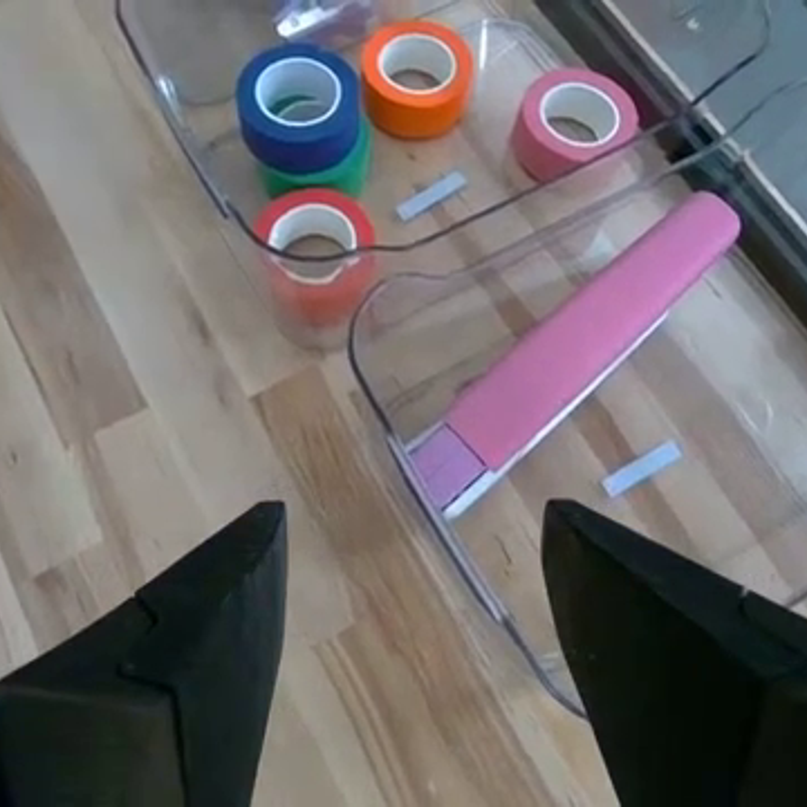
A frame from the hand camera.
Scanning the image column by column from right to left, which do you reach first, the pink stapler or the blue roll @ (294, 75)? the pink stapler
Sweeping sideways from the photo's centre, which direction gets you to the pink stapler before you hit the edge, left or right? right
